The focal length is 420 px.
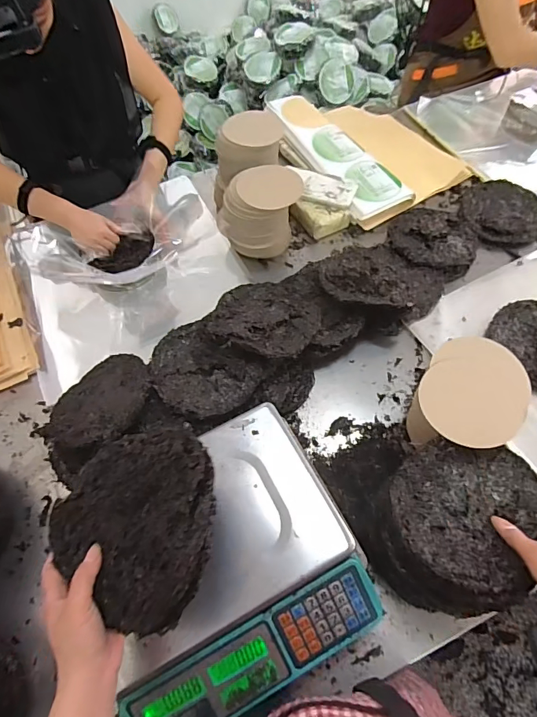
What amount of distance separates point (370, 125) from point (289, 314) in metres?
0.817

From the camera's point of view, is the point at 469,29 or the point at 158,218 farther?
the point at 469,29

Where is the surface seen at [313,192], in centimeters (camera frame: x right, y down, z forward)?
(10.7, -39.0, 98.6)

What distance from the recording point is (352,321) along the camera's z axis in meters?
0.810

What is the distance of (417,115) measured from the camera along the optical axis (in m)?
1.187

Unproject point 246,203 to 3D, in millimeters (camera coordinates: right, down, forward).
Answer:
(-44, -311, 842)

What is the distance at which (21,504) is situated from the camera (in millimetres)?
708

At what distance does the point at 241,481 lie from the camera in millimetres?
569

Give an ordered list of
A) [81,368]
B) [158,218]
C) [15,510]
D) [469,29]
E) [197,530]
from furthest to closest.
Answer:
[469,29] → [158,218] → [81,368] → [15,510] → [197,530]

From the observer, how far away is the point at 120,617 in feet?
1.279

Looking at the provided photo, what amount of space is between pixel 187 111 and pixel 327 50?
2.000 ft

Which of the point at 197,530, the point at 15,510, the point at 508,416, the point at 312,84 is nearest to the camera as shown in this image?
the point at 197,530

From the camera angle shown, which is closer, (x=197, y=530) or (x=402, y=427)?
(x=197, y=530)

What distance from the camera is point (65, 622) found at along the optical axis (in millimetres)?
383

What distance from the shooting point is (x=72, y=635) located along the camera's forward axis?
37.5cm

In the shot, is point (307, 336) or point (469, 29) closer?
point (307, 336)

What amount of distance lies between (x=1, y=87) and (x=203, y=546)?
3.296 feet

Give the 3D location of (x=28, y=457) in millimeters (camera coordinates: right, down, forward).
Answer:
(-431, 178, 753)

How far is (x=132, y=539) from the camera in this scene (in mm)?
411

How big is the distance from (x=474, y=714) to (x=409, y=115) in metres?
1.608

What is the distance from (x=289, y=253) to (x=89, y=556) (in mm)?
751

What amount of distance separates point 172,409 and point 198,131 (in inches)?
59.34

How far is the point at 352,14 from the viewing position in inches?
78.94
